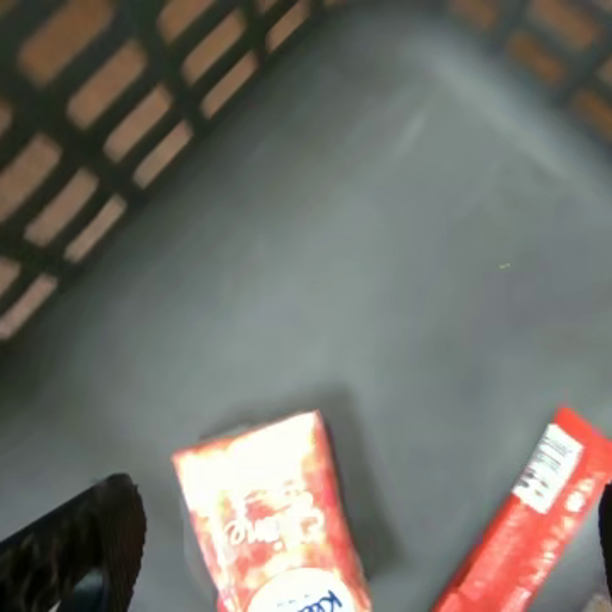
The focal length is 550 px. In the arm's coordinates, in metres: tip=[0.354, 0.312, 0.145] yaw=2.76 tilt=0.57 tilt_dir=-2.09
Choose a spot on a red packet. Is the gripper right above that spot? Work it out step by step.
Red packet: pixel (575, 461)
Where the gripper would land: (343, 423)
Error right in the image ≈ 0.095 m
Error up in the image ≈ -0.015 m
Image right, in the arm's axes = (cos(yaw), sin(yaw)) = (cos(2.76), sin(2.76)) = (-0.928, 0.372)
Image up, in the arm's axes = (-sin(yaw), cos(yaw)) = (-0.372, -0.928)
Move = error right × image right + error up × image up = 0.095 × (-0.928, 0.372) + (-0.015) × (-0.372, -0.928) = (-0.083, 0.049) m
New position = tip + move = (0.354, 0.312) + (-0.083, 0.049) = (0.271, 0.361) m
Length of the move = √((-0.083)² + 0.049²) = 0.096 m
Lined up (within 0.02 m)? 0.096 ≥ 0.02, so no
